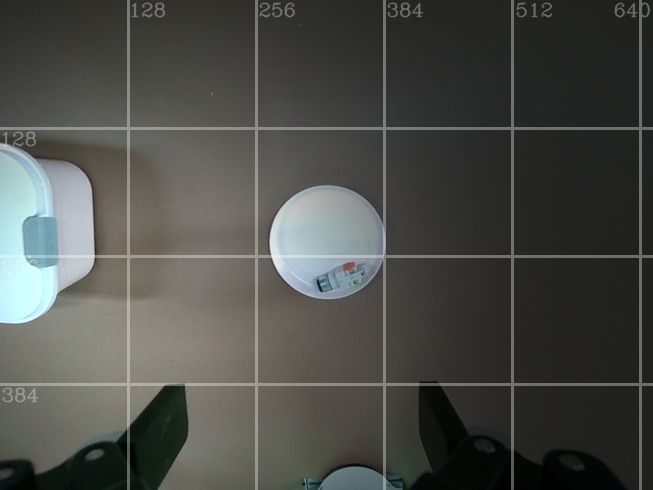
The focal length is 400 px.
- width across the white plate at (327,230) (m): 0.186
